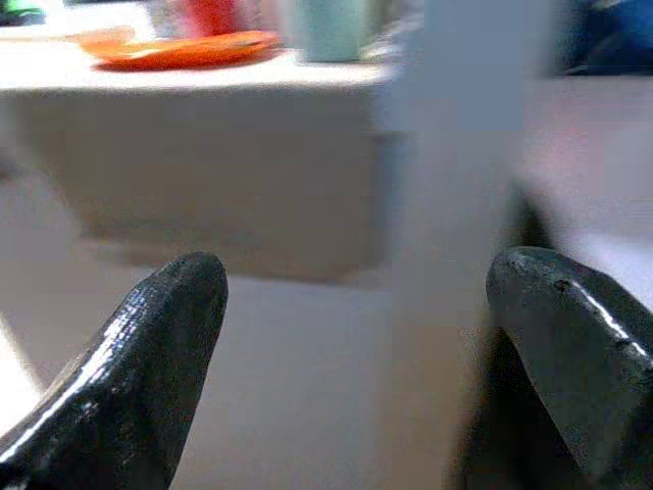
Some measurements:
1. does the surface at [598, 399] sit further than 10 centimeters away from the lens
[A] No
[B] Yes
[A] No
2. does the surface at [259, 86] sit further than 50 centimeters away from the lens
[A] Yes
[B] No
[B] No
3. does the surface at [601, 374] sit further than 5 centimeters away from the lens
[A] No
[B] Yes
[B] Yes
